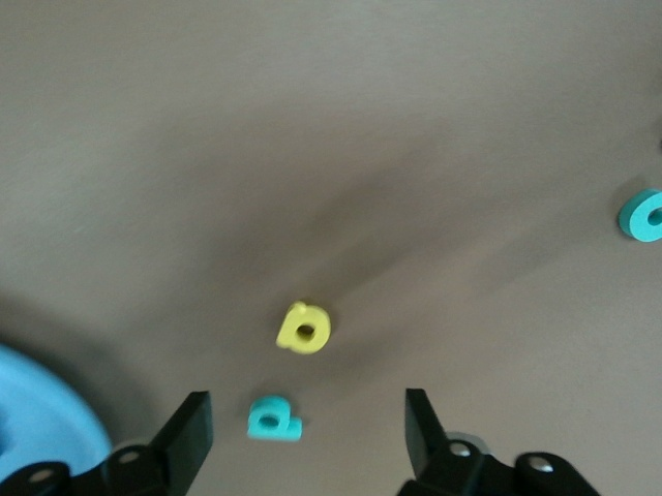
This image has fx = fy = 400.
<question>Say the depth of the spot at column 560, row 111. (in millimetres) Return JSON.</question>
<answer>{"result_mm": 177}</answer>
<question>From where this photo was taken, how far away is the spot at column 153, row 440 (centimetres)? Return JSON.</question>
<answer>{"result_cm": 12}</answer>
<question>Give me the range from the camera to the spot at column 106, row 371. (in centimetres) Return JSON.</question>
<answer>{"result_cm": 22}</answer>
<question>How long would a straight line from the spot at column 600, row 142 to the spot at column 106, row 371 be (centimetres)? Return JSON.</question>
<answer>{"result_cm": 28}</answer>
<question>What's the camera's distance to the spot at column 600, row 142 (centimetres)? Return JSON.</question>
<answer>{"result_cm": 18}</answer>
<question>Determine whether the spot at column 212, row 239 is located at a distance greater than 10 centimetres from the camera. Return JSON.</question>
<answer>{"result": true}</answer>
